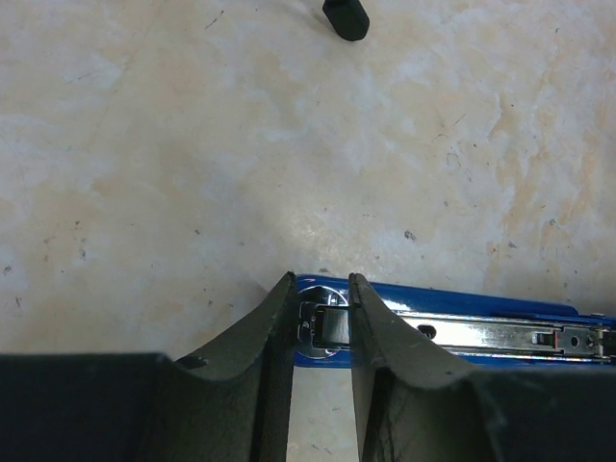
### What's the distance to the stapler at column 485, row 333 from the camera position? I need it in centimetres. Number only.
16.7

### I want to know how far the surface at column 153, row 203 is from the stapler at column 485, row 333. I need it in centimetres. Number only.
14.3

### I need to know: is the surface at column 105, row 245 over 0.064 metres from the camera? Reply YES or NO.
YES

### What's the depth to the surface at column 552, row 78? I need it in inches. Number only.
8.9

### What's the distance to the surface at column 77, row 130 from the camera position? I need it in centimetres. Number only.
16.2

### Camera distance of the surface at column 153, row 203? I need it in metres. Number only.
0.165

